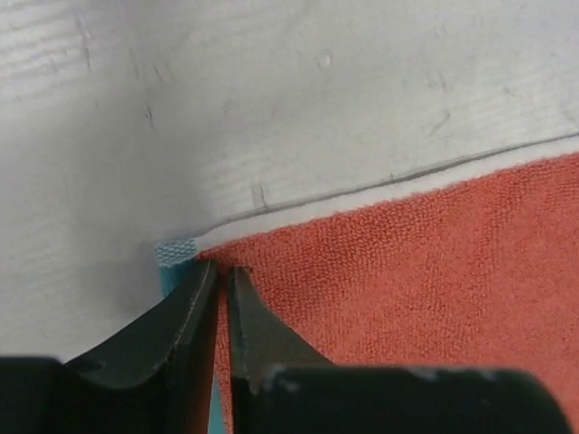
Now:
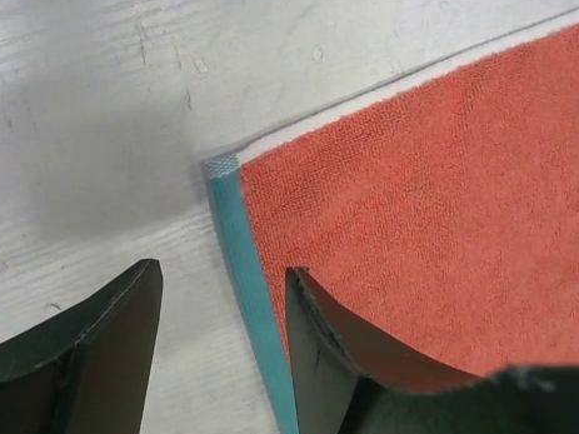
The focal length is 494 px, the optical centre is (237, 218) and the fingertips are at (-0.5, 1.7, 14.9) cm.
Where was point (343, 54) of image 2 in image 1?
[361, 61]
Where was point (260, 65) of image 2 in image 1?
[247, 75]
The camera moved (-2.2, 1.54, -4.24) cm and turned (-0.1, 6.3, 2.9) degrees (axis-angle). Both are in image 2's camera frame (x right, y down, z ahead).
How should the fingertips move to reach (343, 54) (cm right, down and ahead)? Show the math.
Match in image 1: (361, 61)
Lens distortion: small
With the camera's turn undone = (361, 61) rotated by (0.1, -6.3, -2.9) degrees = (297, 59)
Disparity in x = 297 − 343 = -46 px
Pixels from centre = 297 − 237 = 60 px
Depth = (focal length × move right − pixels from centre × move ahead) / disparity = (494 × (-2.2) − 60 × (-4.24)) / (-46) = (-1086.8 − (-254.4)) / (-46) = -832.4 / (-46) = 18.1 cm
Right of the camera = (x − centre x) × depth / focal length = (343 − 237) × 18.1 / 494 = 3.9 cm
Down from the camera = (y − centre y) × depth / focal length = (54 − 218) × 18.1 / 494 = -6.0 cm
Offset = (right, down, depth) − fingertips = (3.9, -6.0, 18.1) − (-0.5, 1.7, 14.9) = (4.4, -7.7, 3.2) cm
Would closing now pinch that exact spot? no
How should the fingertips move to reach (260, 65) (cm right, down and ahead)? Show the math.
Match in image 1: (247, 75)
Lens distortion: small
With the camera's turn undone = (247, 75) rotated by (0.1, -6.3, -2.9) degrees = (185, 74)
Disparity in x = 185 − 260 = -75 px
Pixels from centre = 185 − 237 = -52 px
Depth = (focal length × move right − pixels from centre × move ahead) / disparity = (494 × (-2.2) − (-52) × (-4.24)) / (-75) = (-1086.8 − 220.48) / (-75) = -1307.28 / (-75) = 17.4 cm
Right of the camera = (x − centre x) × depth / focal length = (260 − 237) × 17.4 / 494 = 0.8 cm
Down from the camera = (y − centre y) × depth / focal length = (65 − 218) × 17.4 / 494 = -5.4 cm
Offset = (right, down, depth) − fingertips = (0.8, -5.4, 17.4) − (-0.5, 1.7, 14.9) = (1.3, -7.1, 2.5) cm
Would closing now pinch that exact spot? no
